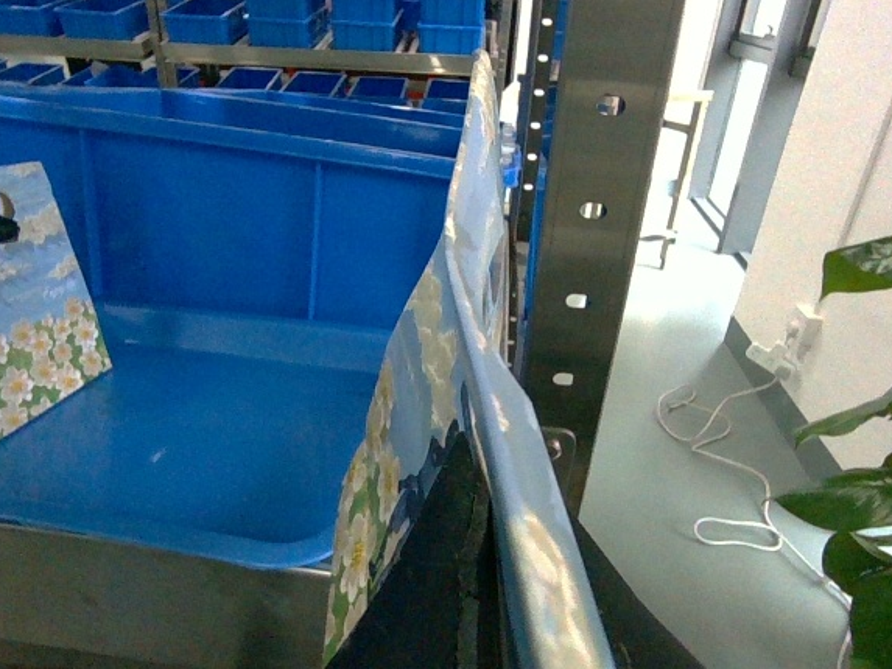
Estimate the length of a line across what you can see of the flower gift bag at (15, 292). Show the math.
Actual span ≈ 16.6 cm
Edge pixels: (15, 165), (15, 430)
Span in pixels = 430 − 165 = 265 px
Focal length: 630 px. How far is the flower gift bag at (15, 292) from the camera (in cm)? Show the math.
Depth = focal length × actual span / span in pixels = 630 × 16.6 / 265 = 39.5 cm
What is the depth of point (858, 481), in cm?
91.1
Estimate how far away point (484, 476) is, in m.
0.083
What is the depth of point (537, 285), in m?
0.323
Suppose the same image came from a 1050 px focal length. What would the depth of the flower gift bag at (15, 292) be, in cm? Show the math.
Depth = focal length × actual span / span in pixels = 1050 × 16.6 / 265 = 65.8 cm
